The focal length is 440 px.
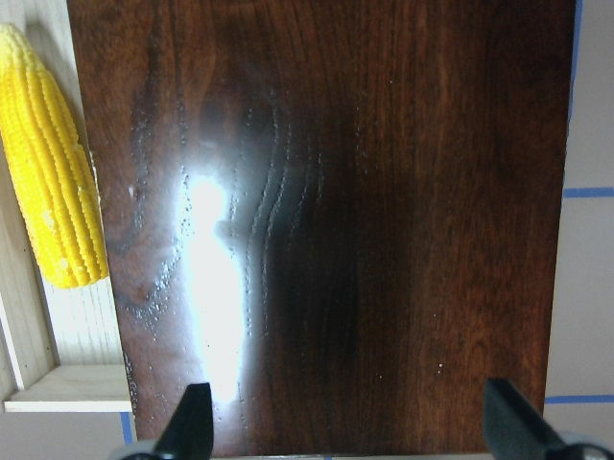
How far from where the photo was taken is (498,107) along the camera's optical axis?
0.683 ft

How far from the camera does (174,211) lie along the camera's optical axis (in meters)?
0.221

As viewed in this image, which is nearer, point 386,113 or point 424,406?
point 386,113

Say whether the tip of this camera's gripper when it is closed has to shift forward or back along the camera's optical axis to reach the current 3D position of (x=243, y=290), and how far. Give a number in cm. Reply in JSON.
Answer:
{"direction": "forward", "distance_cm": 7.2}

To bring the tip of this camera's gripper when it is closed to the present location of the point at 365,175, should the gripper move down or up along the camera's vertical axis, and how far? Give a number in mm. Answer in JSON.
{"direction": "up", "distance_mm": 85}

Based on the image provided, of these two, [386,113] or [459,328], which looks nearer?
[386,113]

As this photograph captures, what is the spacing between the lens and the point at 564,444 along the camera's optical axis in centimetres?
11.1

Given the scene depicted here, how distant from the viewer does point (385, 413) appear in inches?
9.84

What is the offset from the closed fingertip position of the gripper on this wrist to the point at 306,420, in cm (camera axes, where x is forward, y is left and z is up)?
(9.0, 1.4, -4.9)

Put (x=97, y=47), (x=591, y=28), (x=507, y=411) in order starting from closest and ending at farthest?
1. (x=507, y=411)
2. (x=97, y=47)
3. (x=591, y=28)

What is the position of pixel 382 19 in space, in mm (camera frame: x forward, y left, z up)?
(199, -33, 95)

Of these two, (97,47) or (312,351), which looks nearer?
(97,47)

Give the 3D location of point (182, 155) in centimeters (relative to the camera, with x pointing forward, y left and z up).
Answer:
(21.4, 6.1, 3.7)

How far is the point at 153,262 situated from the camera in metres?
0.228

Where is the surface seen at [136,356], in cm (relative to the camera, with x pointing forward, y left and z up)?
(24.0, 9.3, -6.8)

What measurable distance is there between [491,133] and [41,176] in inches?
10.15

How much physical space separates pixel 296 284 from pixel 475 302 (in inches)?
3.71

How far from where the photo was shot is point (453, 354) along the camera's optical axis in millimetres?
241

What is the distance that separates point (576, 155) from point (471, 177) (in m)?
0.308

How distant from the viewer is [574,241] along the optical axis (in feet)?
1.555

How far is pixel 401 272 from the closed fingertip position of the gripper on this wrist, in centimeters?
8.7

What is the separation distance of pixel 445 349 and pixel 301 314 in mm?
80

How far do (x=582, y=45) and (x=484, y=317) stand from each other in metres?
0.343

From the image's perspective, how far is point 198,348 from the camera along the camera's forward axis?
240 millimetres

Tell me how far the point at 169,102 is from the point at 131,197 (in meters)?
0.051

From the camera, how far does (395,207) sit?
0.222 meters

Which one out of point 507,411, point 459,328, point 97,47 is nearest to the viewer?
point 507,411
